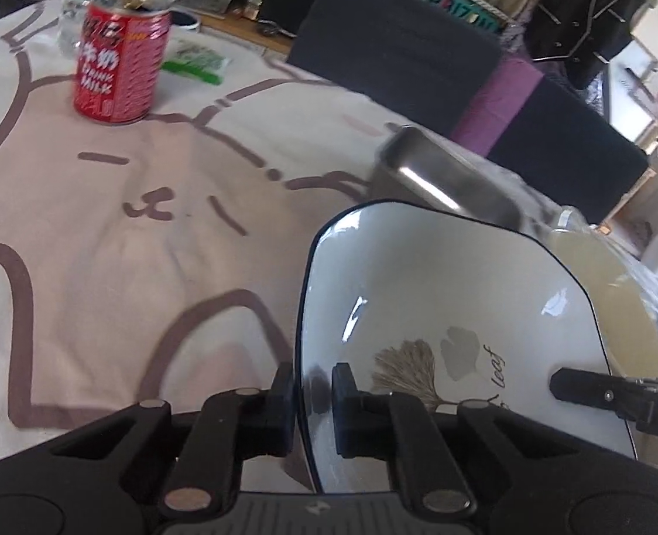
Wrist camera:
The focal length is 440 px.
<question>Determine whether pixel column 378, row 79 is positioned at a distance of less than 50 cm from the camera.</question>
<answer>no</answer>
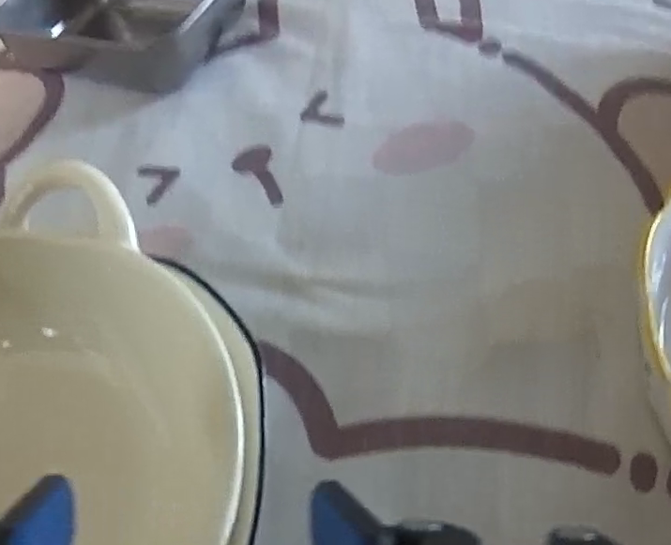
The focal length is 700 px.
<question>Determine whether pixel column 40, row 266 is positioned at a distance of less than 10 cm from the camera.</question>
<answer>no</answer>
